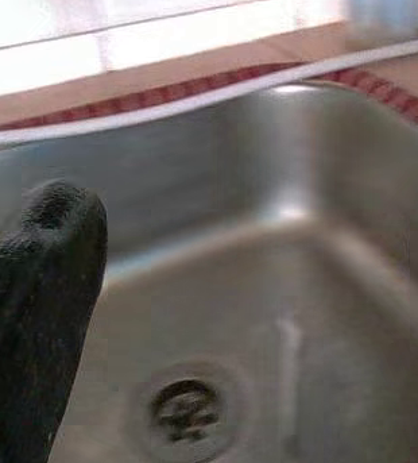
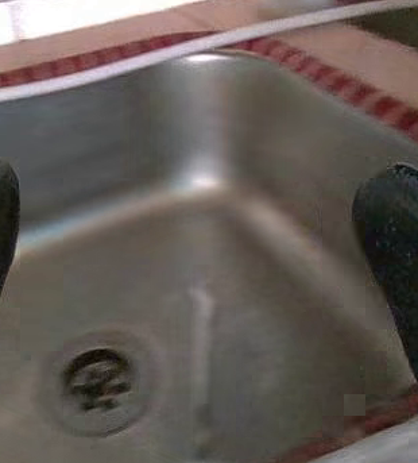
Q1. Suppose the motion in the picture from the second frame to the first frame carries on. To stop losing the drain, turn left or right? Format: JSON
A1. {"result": "right"}

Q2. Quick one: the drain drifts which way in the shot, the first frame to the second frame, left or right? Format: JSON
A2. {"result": "left"}

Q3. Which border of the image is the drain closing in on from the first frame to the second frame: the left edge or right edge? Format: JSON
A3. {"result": "left edge"}

